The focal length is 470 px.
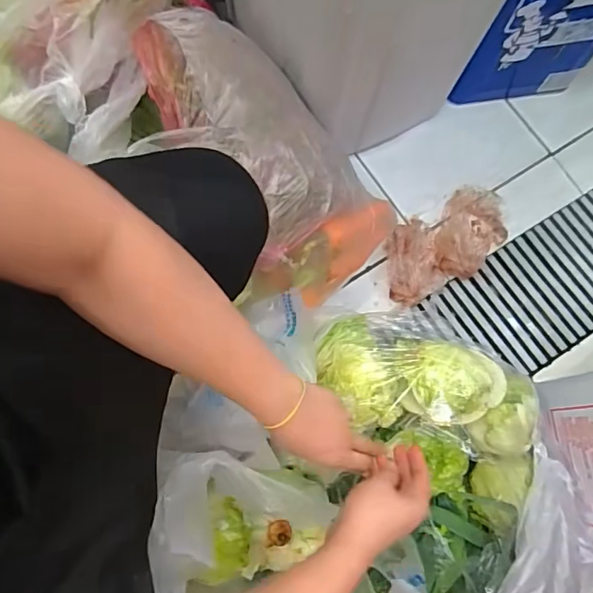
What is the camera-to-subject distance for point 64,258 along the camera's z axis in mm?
281

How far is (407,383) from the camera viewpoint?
580 millimetres

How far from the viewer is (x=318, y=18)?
77.6 cm

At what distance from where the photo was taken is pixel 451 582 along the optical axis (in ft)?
1.878

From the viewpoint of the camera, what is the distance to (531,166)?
872 millimetres

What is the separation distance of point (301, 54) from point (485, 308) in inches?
21.10

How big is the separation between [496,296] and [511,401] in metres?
0.257

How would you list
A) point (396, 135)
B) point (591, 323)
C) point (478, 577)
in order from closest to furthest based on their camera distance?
point (478, 577)
point (591, 323)
point (396, 135)

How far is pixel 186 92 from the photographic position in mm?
561

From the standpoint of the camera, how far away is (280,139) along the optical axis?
586 mm

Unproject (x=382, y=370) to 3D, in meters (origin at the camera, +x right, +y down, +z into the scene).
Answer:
(0.108, 0.095, 0.587)

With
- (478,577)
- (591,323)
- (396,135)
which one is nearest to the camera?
(478,577)

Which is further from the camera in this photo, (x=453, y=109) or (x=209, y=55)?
(x=453, y=109)

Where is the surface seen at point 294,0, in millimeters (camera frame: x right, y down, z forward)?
(-4, -447, 754)

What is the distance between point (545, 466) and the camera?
57.6cm

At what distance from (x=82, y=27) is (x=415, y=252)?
551 millimetres

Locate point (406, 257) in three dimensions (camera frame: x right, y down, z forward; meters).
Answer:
(0.181, -0.062, 0.788)

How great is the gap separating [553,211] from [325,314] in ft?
1.589

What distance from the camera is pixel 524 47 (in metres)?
0.785

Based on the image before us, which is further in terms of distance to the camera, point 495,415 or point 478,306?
point 478,306

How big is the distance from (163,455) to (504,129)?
0.798 meters

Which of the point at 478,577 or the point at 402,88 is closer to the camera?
the point at 478,577

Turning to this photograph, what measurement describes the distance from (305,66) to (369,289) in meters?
0.413
